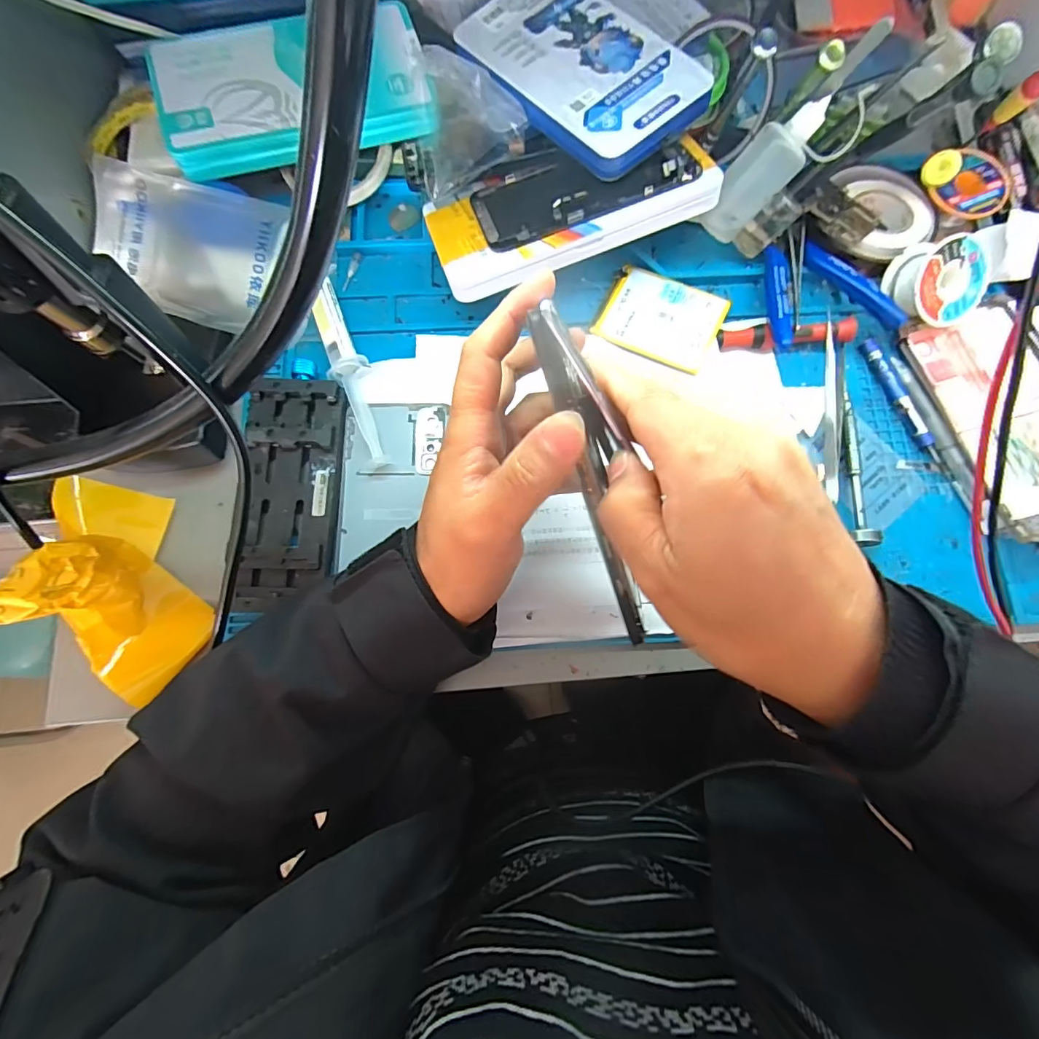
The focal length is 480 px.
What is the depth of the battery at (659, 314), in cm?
33.8
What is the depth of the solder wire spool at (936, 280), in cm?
32.4
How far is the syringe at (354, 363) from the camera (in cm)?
32.7
